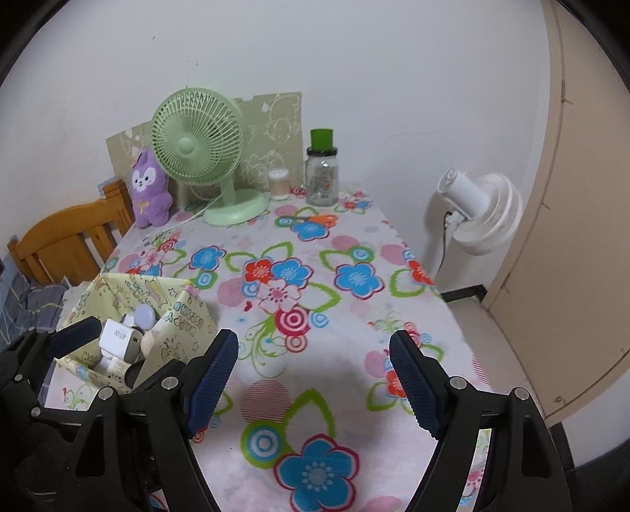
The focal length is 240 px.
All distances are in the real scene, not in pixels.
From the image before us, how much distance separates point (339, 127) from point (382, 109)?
0.139 meters

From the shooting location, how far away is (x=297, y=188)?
2.217 feet

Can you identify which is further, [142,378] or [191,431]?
[142,378]

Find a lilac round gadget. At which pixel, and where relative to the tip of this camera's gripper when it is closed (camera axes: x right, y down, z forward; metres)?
[144,315], offset (-0.239, 0.028, 0.149)

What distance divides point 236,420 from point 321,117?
67.4 cm

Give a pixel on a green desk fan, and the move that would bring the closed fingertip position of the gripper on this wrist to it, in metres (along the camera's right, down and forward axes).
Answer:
(196, 138), offset (-0.213, -0.277, 0.229)

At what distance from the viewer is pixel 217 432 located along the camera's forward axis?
0.209 metres

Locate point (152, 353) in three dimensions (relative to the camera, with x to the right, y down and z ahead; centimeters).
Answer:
(-15.1, 7.8, 18.1)

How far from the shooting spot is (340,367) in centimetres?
27.3

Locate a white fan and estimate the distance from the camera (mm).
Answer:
(480,208), 580 mm

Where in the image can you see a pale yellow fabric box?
(184, 315)

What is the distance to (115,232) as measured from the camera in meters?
0.631

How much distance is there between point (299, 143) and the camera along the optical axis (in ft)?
1.968

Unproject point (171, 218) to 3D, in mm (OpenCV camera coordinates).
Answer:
(-394, -143, 585)

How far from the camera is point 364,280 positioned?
0.384 metres

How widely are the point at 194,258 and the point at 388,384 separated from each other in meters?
0.411

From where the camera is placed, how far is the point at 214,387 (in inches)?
3.24

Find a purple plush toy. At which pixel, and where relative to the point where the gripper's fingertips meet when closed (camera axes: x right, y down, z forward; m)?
(149, 189), offset (-0.427, -0.247, 0.373)

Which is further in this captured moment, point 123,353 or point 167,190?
point 167,190

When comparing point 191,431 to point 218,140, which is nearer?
point 191,431

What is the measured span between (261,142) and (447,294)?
117.8 cm

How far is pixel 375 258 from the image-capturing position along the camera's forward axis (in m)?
0.426
